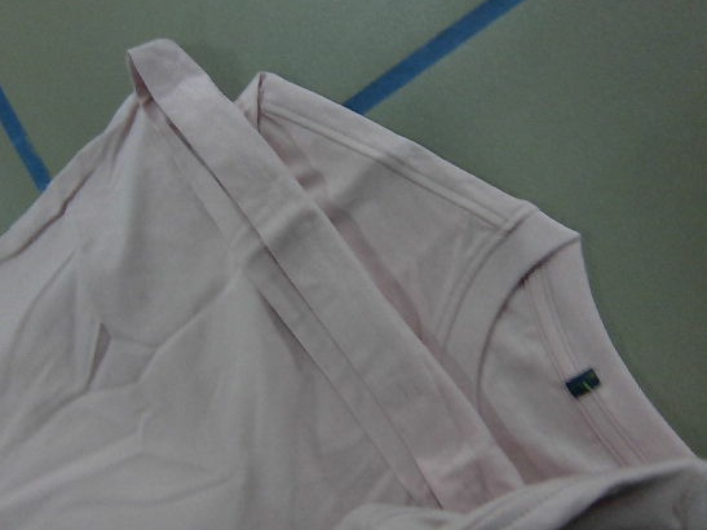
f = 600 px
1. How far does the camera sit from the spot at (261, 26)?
About 272mm from the camera.
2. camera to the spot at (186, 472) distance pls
Close to 266mm.
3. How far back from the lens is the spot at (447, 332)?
Roughly 245mm from the viewpoint.
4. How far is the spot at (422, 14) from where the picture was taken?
Somewhere near 256mm.
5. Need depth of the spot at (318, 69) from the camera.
Maybe 264mm.
